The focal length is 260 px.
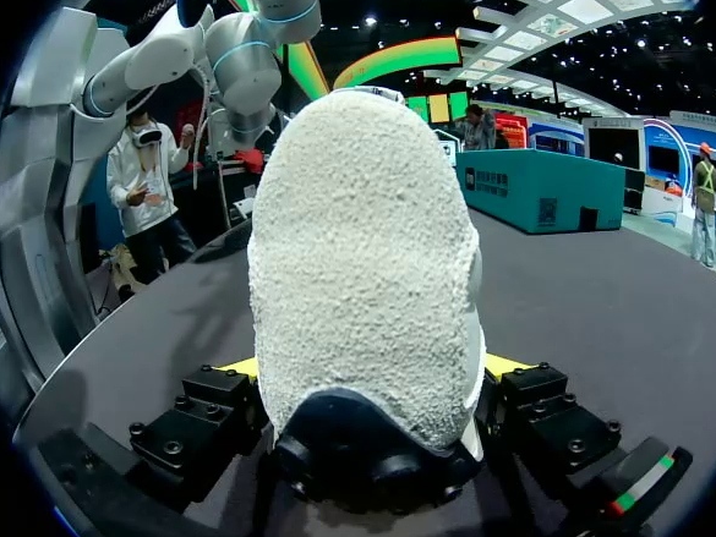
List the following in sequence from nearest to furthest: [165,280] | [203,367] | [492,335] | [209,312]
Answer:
[203,367] < [492,335] < [209,312] < [165,280]

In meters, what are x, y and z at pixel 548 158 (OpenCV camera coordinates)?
(0.299, -0.174, 0.300)

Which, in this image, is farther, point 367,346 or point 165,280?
point 165,280

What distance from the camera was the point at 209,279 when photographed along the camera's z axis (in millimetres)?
314

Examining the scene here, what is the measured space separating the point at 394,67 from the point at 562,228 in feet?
25.898

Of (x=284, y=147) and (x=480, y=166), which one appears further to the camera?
(x=480, y=166)

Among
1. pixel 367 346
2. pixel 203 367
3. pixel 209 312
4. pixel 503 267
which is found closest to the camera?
pixel 367 346

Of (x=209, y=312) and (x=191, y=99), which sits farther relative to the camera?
(x=191, y=99)

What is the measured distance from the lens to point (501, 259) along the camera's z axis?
279 mm

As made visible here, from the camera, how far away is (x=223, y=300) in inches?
9.96

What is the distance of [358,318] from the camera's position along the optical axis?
0.057 meters

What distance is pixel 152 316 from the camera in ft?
0.742

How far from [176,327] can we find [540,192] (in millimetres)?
513

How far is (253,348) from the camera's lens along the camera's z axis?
17.6 centimetres

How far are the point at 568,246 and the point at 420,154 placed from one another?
379mm

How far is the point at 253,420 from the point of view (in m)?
0.074

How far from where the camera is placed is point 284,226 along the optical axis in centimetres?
6.2

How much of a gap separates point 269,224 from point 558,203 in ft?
1.493

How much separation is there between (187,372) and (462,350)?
0.603ft

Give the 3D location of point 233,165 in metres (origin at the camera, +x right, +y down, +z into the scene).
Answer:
(-1.073, -0.863, 1.904)

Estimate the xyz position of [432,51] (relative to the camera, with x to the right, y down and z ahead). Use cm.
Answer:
(201.3, -613.1, 520.9)

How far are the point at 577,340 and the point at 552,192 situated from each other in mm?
306

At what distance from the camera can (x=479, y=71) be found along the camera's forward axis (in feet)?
18.284
